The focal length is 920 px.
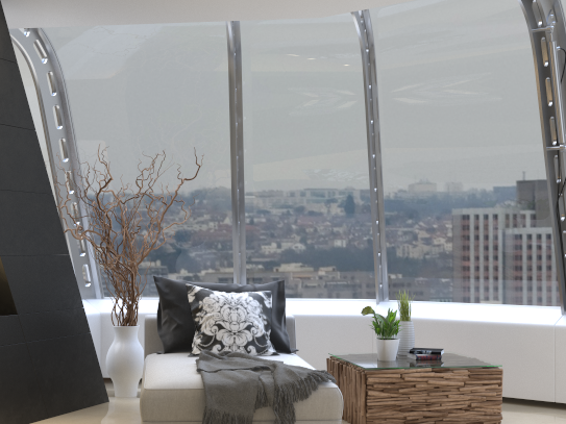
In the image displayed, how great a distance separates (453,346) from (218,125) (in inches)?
108

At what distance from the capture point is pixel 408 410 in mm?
6157

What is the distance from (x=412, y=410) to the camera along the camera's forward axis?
6206mm

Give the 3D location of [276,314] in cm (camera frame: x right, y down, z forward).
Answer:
(-5, 76, 687)

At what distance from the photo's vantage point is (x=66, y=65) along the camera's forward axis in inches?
318

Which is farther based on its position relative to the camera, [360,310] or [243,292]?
[360,310]

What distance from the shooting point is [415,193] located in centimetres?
808

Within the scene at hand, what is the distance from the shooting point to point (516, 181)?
7.55 m

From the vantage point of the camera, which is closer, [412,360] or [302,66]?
[412,360]

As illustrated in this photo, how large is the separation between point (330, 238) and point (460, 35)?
2111 millimetres

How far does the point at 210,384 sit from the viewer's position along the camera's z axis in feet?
17.0

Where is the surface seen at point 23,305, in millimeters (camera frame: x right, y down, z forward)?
(-1769, 640, 6177)

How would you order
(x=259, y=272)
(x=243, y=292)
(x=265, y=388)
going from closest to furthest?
(x=265, y=388) → (x=243, y=292) → (x=259, y=272)

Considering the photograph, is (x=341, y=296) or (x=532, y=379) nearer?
(x=532, y=379)

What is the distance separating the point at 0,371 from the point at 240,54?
3465 mm

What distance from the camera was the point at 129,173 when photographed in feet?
27.3

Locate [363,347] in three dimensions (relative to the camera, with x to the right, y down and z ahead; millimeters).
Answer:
(682, 1161, 7981)

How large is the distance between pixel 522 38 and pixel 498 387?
2676mm

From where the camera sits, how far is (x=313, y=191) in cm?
830

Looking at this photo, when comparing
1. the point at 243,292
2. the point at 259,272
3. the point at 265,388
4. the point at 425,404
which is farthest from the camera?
the point at 259,272

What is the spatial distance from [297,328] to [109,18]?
309 centimetres

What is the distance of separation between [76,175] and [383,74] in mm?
2871

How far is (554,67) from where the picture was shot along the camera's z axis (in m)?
6.85
